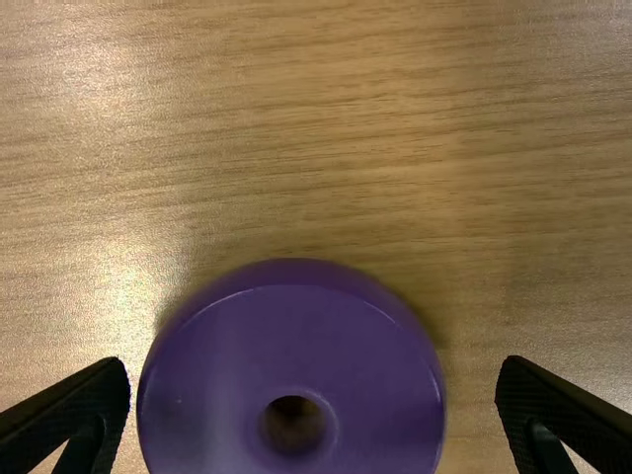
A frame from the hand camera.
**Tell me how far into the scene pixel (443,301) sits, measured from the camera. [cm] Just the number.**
10.5

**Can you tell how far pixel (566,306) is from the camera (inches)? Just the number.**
4.1

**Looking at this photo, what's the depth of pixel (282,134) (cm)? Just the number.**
9.8

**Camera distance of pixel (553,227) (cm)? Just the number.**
10.2

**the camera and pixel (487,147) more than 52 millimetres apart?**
yep

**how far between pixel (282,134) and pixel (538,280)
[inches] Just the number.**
3.1

